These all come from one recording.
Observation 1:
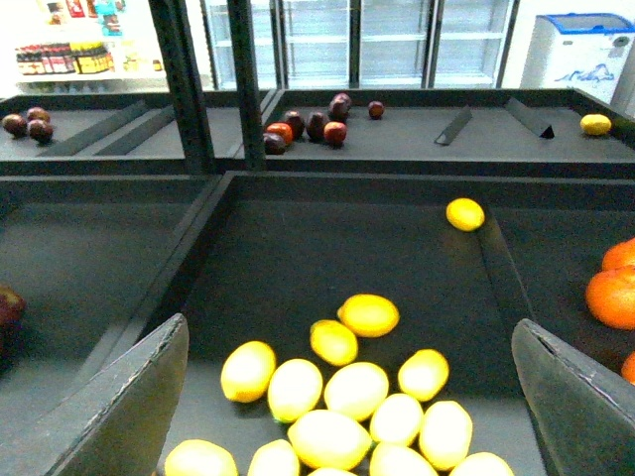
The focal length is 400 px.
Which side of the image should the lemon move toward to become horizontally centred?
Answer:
Left.
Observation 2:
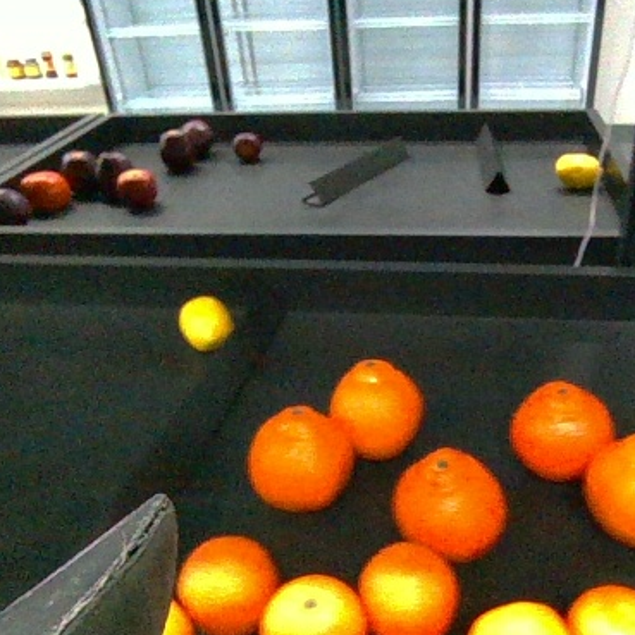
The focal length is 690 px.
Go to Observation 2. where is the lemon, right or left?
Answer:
Left.
